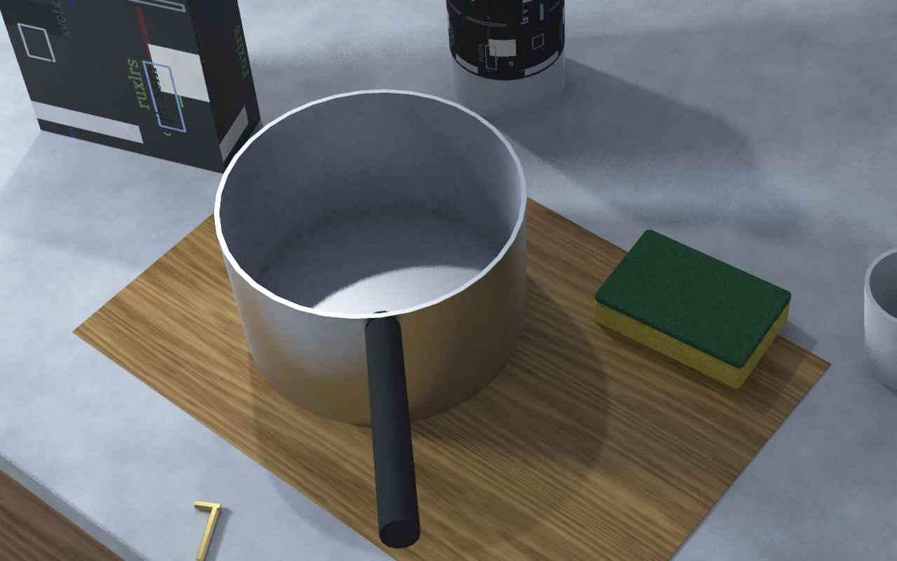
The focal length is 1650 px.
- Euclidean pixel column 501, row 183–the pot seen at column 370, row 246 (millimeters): 119
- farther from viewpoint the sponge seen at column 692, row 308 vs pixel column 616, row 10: pixel column 616, row 10
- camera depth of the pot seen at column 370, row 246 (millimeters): 1178
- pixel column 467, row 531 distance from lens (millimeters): 1025
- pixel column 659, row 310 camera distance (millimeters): 1094
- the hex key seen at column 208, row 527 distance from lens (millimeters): 1033
